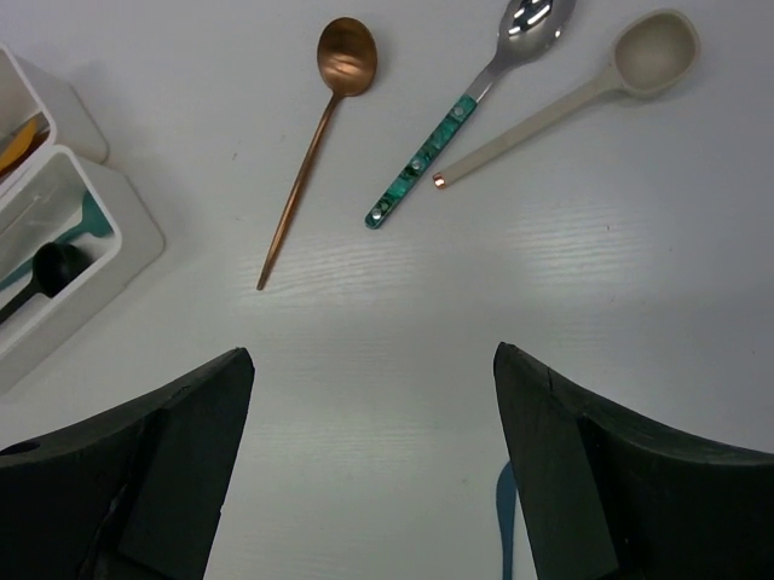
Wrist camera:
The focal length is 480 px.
### Reading the objects left to right like words in a sentence, does the teal-handled utensil located at [533, 23] come after or before the copper spoon located at [347, 47]?
after

### Seen from the reverse side of a transparent slide of this photo, which side of the teal-handled utensil located at [533, 23] is the copper spoon located at [347, 47] on: right or left?
right

### Suppose the picture is rotated 270 degrees counterclockwise. Is the black spoon located at [57, 262] then in the top or bottom half?
top

